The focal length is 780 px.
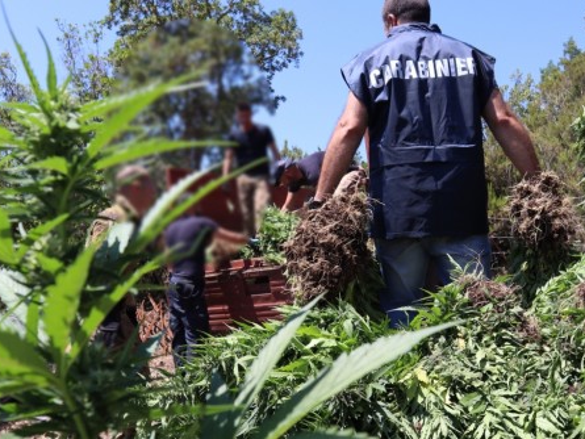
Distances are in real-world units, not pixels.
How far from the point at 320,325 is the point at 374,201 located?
72 centimetres

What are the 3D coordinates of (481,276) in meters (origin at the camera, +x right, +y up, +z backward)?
(0.67, -0.20, -2.72)

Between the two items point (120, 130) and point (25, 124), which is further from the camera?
point (25, 124)

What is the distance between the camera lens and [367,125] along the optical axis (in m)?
3.42

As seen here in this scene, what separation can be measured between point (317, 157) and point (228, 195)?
147 inches

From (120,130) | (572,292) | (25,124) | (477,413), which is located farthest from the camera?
(572,292)

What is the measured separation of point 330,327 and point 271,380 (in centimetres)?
41

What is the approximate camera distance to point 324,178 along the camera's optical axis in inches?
130

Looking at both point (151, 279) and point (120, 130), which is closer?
point (120, 130)

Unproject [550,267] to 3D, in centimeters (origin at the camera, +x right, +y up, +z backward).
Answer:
(103, -19, -308)

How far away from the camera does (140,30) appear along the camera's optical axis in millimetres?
4813

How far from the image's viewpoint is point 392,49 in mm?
3370

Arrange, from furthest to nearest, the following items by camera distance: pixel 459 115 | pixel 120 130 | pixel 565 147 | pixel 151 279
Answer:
pixel 565 147 → pixel 151 279 → pixel 459 115 → pixel 120 130

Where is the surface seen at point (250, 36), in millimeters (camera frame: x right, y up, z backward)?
(-545, 2378, -10090)

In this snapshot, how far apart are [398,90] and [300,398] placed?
8.47ft

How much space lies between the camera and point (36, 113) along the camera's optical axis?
90 centimetres

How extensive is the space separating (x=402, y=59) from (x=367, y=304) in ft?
3.52

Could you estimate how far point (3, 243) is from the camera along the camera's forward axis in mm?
792

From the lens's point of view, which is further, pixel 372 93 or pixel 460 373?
pixel 372 93

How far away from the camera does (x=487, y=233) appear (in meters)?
3.27

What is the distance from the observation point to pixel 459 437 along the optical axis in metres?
2.22

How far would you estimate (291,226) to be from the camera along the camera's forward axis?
454 cm

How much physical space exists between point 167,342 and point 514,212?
3841 millimetres
